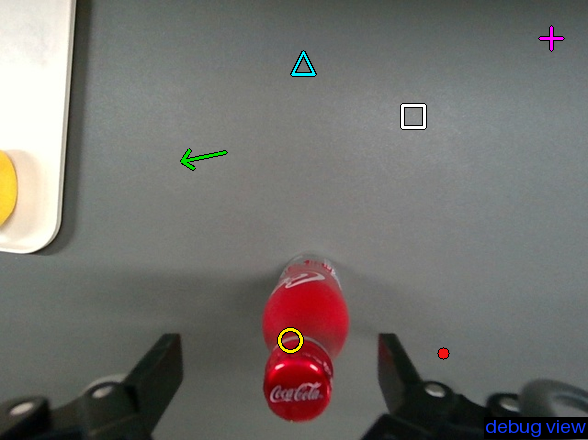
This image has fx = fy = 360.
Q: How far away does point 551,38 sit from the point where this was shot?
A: approx. 293 mm
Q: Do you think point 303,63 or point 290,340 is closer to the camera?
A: point 290,340
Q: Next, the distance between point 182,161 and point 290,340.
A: approx. 211 mm
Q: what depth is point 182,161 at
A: approx. 311 mm
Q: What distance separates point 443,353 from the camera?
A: approx. 312 mm
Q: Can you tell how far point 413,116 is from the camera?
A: approx. 301 mm
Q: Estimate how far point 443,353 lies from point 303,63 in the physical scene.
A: approx. 284 mm
